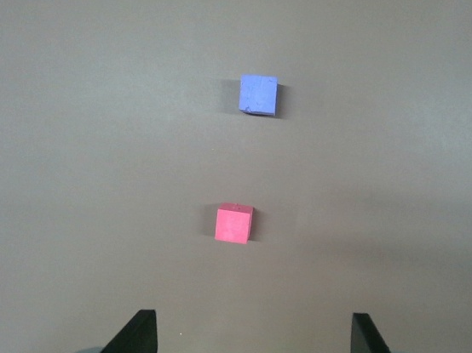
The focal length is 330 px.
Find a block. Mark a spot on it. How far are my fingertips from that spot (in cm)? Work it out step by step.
Where the fingertips would meet: at (254, 331), depth ≈ 16.4 cm
Block: at (258, 88), depth ≈ 55.5 cm
Ahead = object depth - fingertip depth = 55.5 - 16.4 = 39.1 cm
Right of the fingertips ≈ -1.8 cm
Down from the fingertips ≈ -26.1 cm
Distance = sqrt(ahead^2 + right^2 + down^2) = sqrt(39.1^2 + (-1.8)^2 + (-26.1)^2) = 47.0 cm
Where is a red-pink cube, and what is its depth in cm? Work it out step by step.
Pixel: (233, 222)
Opposite edges: (216, 220), (251, 225)
Apparent size = sqrt((251 - 216)^2 + (225 - 220)^2) = 35 px
Physical size ≈ 6.4 cm
Distance = focal length * physical size / apparent size = 330 * 6.4 / 35 = 60.3 cm
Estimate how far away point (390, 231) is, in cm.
65.9
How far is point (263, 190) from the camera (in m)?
0.646
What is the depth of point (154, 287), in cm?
69.1
